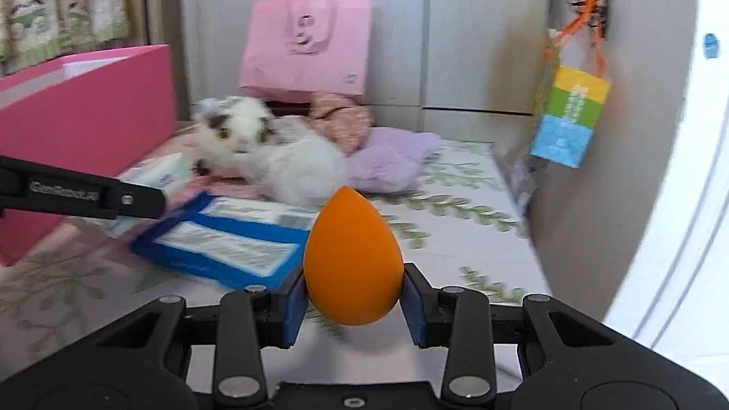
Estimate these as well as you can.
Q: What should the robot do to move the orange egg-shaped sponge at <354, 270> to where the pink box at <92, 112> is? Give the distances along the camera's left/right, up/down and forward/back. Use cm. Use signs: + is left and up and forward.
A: [23, 9, 16]
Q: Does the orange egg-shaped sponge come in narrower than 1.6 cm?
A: No
